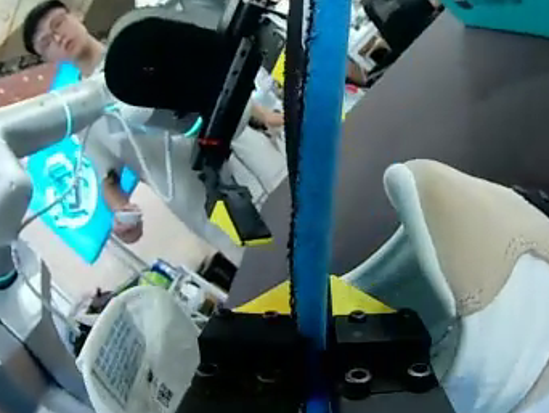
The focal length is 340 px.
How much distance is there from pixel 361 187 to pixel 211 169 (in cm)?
25.5

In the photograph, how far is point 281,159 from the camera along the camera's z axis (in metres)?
0.974

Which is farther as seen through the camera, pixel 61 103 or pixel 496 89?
pixel 61 103

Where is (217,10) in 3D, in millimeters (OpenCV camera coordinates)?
(-51, -156, 240)

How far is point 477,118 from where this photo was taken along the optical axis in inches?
10.93

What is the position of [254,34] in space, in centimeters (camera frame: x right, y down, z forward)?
(-1.4, -10.1, 18.3)

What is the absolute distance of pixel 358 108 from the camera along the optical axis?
0.724 meters

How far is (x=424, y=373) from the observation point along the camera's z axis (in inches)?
2.57

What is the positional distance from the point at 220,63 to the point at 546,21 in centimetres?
29.1

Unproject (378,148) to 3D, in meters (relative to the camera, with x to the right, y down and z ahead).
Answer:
(0.150, -0.082, 0.469)

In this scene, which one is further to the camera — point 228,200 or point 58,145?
point 58,145

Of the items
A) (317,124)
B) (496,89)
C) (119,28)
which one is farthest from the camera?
(496,89)

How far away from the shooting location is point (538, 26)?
217 mm

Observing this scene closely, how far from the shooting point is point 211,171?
9.14 inches

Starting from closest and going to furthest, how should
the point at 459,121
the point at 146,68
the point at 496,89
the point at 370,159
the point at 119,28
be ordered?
the point at 119,28, the point at 146,68, the point at 496,89, the point at 459,121, the point at 370,159

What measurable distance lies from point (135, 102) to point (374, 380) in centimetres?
21.6

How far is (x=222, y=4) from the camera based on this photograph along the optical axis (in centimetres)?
25.5

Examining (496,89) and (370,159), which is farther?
(370,159)

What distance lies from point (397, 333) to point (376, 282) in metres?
0.051

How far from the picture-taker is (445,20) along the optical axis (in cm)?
55.6

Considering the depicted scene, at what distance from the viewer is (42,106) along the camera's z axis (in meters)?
0.477

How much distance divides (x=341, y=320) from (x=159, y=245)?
9.982 feet

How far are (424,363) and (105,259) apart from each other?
2.720 m
